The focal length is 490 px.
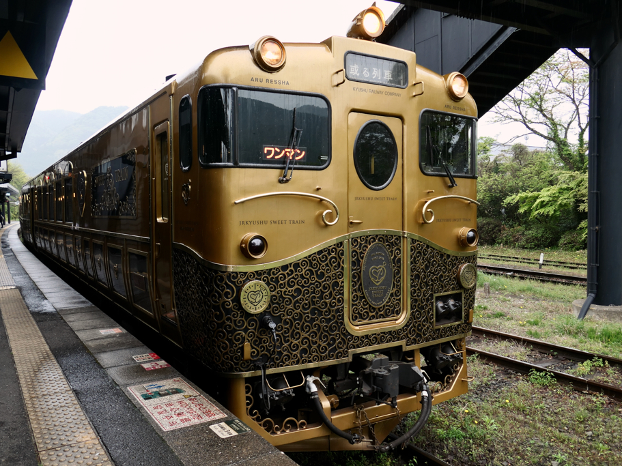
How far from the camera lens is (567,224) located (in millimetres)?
21446

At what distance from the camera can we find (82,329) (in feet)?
19.5

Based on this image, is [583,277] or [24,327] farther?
[583,277]

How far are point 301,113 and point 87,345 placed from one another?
11.2 ft

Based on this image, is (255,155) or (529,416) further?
(529,416)

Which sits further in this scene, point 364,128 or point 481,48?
point 481,48

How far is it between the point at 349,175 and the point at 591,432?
3.47m

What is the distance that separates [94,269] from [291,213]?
475cm

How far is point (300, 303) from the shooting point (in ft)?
12.1

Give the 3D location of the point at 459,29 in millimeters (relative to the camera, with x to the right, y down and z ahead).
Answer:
(3085, -4240, 10342)

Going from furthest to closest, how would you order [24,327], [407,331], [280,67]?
[24,327], [407,331], [280,67]

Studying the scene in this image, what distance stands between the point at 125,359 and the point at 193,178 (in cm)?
210

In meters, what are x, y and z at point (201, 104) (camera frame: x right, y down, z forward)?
(-0.78, -0.92, 3.52)

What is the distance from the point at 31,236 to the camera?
17906mm

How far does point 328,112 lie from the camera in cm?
382

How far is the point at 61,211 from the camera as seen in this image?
9.96 meters

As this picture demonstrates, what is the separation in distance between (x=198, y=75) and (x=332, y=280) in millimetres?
1819

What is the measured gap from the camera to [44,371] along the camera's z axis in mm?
4387

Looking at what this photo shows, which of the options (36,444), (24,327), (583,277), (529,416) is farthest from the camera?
(583,277)

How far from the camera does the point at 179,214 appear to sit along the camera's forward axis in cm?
394

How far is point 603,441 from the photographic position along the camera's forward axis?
15.1 ft

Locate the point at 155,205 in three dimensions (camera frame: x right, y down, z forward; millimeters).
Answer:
(-1419, -249, 4463)

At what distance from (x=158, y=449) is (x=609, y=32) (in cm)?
993
